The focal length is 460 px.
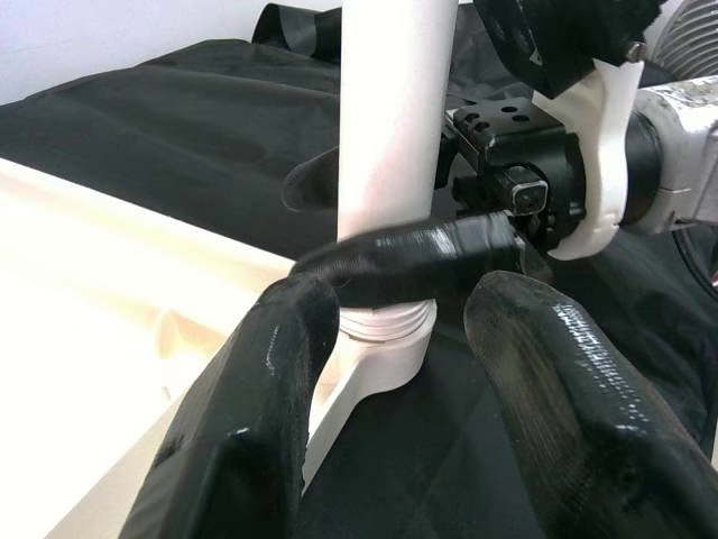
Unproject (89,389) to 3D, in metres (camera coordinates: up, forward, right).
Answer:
(-0.057, 0.221, -0.132)

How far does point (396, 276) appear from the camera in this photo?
140mm

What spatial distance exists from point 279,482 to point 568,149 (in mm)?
147

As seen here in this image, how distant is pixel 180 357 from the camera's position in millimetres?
232

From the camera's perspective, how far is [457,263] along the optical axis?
0.141 meters

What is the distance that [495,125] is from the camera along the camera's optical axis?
0.168 meters

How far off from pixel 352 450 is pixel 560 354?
0.175 m

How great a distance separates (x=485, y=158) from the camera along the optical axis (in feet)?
0.535

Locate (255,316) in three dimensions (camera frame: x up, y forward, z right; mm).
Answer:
(-7, 76, -18)

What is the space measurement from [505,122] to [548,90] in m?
0.026

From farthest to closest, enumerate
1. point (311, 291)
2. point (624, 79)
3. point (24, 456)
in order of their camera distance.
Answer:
point (24, 456) > point (624, 79) > point (311, 291)

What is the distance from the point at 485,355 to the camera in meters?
0.090

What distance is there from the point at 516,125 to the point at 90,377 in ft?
0.739

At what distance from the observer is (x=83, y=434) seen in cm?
20.7

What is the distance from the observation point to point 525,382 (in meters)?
0.072

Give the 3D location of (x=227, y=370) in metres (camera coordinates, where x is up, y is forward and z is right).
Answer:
(-0.014, 0.065, -0.019)

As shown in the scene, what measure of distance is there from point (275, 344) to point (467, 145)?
13.2 centimetres

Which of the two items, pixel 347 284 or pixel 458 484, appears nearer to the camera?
pixel 347 284

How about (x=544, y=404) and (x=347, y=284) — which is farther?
(x=347, y=284)

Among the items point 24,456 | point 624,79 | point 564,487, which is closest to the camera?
point 564,487

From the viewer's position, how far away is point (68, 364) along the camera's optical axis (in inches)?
9.04

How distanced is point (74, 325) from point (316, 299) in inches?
8.40

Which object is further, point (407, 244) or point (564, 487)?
point (407, 244)
